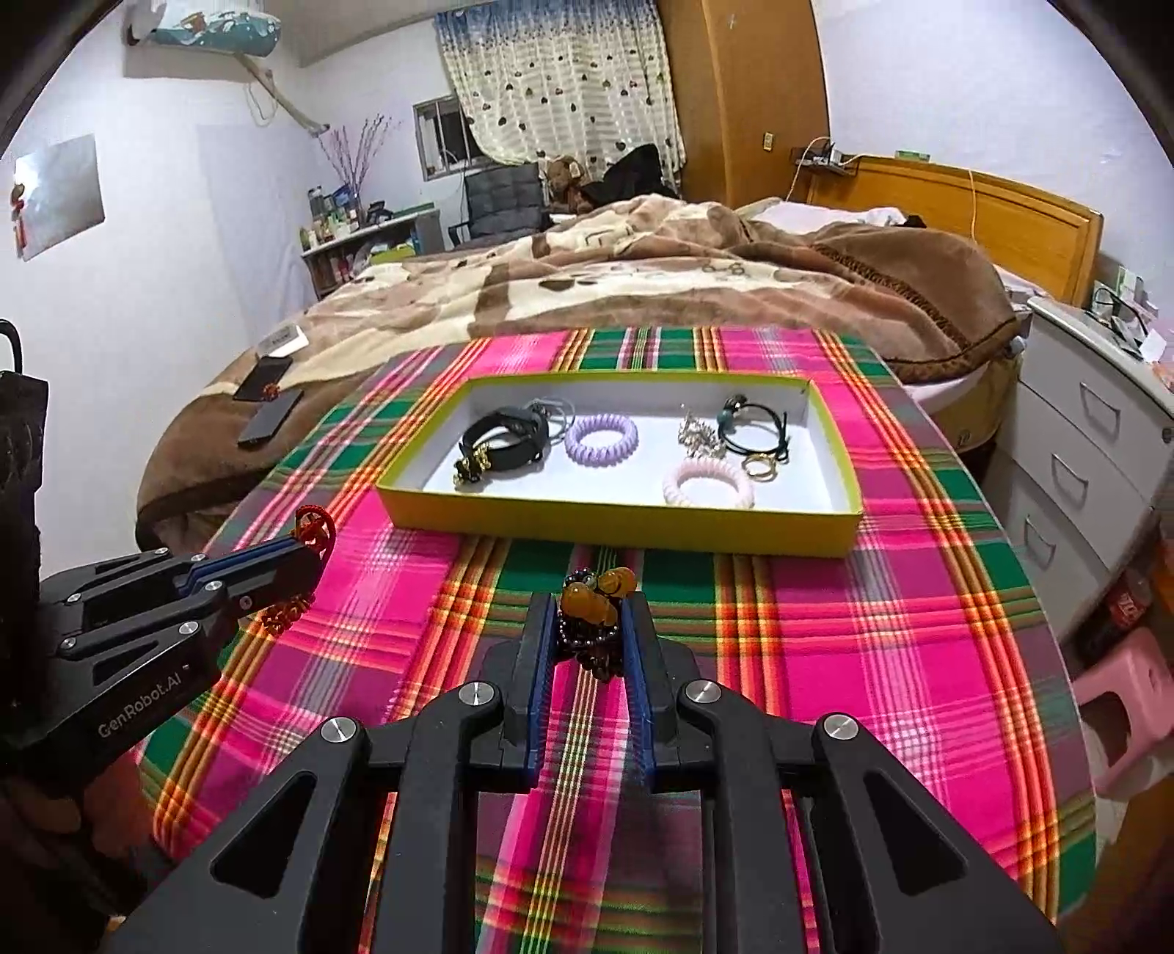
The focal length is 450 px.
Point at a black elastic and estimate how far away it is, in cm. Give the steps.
Position in the image: (527, 425)
Endpoints: (461, 454), (548, 425)
Apparent size = √((548 − 461)² + (454 − 425)²) = 92 px
Physical size ≈ 6.4 cm
Depth = focal length × physical size / apparent size = 450 × 6.4 / 92 = 31.3 cm
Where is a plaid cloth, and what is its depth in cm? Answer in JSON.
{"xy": [923, 634], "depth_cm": 16.8}
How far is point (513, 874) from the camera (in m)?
0.119
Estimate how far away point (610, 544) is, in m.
0.244
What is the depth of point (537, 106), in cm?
186.5
